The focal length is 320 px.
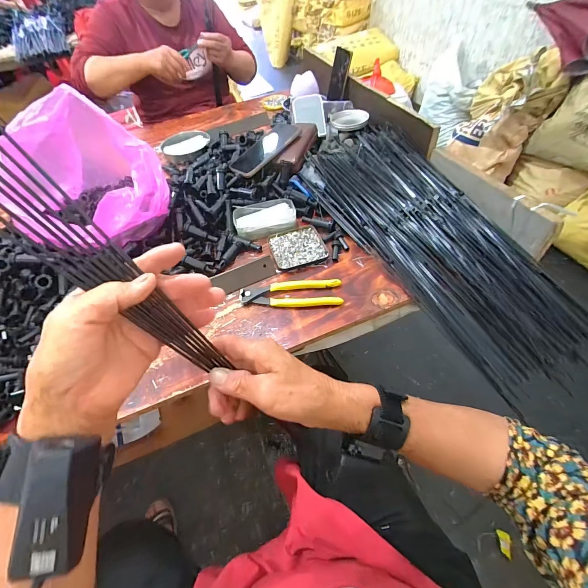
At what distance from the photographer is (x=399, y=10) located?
6.805ft

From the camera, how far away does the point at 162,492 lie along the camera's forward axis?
0.987m

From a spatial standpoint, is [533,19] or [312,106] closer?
[312,106]

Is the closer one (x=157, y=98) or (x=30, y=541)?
(x=30, y=541)

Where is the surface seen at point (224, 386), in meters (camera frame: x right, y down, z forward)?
(-0.063, 0.083, 0.287)

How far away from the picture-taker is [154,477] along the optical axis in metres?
1.007

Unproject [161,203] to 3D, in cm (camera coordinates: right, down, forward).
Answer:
(-23.4, -16.0, 56.1)

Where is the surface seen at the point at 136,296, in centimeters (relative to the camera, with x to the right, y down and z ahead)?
(-11.6, 0.2, 23.4)

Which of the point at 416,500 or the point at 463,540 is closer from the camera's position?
the point at 416,500

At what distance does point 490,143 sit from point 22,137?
1.511 metres

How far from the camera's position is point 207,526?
93.4 centimetres

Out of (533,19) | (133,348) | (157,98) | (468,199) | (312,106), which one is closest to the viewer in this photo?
(133,348)

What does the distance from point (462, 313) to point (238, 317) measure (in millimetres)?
343

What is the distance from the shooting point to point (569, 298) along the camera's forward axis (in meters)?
0.454

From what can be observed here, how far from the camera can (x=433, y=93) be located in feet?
5.316

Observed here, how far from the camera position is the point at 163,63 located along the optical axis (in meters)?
0.902

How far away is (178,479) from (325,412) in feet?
3.201

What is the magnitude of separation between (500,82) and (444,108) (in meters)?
0.355

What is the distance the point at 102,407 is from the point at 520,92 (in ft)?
5.220

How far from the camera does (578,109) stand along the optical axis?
1.130m

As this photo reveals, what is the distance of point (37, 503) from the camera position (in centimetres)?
16.7

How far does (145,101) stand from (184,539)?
1415 mm

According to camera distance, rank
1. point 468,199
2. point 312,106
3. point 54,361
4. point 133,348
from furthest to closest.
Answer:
point 312,106 > point 468,199 > point 133,348 > point 54,361
